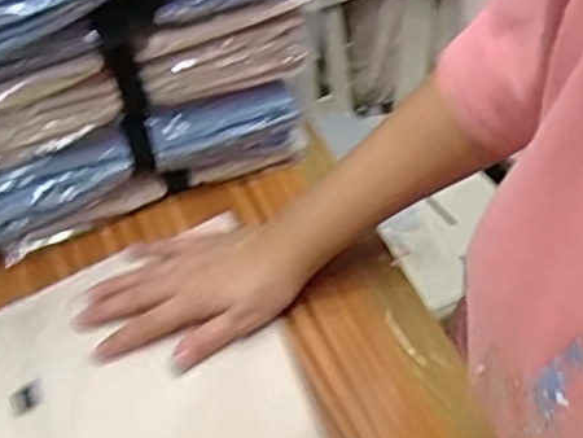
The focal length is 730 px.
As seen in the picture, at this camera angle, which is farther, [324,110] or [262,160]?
[324,110]

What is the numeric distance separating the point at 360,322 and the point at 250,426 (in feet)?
0.349

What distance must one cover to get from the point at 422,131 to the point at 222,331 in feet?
0.611

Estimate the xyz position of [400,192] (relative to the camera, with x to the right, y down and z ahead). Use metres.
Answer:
(0.071, -0.018, 0.484)

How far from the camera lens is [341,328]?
52.0 centimetres

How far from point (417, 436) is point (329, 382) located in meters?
0.064

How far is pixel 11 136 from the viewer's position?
46.4 cm

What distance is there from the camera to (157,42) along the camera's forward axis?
1.545 feet

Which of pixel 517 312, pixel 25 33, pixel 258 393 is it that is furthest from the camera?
pixel 258 393

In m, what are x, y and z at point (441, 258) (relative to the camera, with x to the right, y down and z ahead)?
(0.213, 0.055, 1.071)

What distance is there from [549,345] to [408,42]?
1126 mm

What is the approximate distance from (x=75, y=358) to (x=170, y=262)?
0.092 metres

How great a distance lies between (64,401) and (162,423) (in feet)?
0.228

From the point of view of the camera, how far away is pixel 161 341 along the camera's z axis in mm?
503

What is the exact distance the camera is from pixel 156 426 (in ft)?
1.557

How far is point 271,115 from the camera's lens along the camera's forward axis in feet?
1.831

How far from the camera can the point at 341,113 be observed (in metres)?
1.306

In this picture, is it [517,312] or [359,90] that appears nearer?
[517,312]

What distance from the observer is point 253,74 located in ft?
1.722

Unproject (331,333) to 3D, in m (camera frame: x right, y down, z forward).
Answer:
(0.027, 0.079, 0.518)

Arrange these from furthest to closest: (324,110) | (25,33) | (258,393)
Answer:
(324,110), (258,393), (25,33)

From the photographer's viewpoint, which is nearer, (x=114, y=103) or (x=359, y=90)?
(x=114, y=103)

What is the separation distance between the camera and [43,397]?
48.8 centimetres
